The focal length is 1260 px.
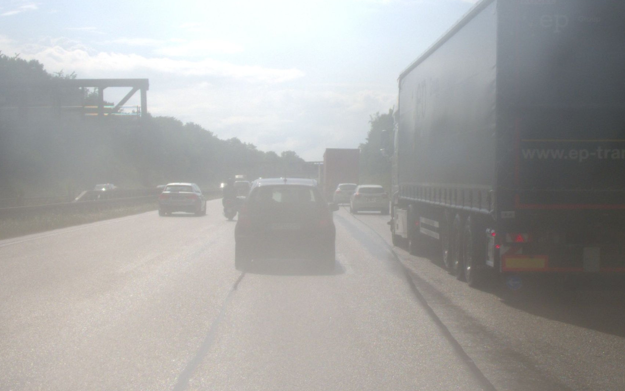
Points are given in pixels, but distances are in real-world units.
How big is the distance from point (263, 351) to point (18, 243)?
19131 millimetres

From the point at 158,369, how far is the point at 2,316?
13.1 ft

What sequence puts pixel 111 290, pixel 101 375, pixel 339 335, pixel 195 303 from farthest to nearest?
pixel 111 290
pixel 195 303
pixel 339 335
pixel 101 375

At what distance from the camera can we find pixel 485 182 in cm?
1738

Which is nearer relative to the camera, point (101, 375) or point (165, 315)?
point (101, 375)

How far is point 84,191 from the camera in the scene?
1916 inches

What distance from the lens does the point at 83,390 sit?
909 centimetres

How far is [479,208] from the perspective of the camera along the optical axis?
17.9 metres

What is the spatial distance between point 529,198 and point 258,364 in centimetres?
528

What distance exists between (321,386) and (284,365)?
1.17m

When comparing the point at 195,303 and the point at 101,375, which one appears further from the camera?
the point at 195,303

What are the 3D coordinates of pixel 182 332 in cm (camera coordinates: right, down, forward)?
(-131, 138, 1277)

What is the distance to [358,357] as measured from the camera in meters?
10.8

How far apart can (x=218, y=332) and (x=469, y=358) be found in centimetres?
302

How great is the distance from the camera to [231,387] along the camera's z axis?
931cm

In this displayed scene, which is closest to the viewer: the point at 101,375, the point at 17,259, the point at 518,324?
the point at 101,375

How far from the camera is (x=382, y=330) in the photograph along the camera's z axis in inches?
498

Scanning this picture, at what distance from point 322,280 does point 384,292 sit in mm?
2299

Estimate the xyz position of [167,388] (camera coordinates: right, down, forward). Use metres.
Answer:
(-1.08, 1.42, 9.37)

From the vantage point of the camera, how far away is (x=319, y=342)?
1226 cm

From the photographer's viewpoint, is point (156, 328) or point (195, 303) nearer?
point (156, 328)

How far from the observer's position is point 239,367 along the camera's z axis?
1016 cm

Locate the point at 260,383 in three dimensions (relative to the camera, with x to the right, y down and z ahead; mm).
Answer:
(-395, 1416, 9564)
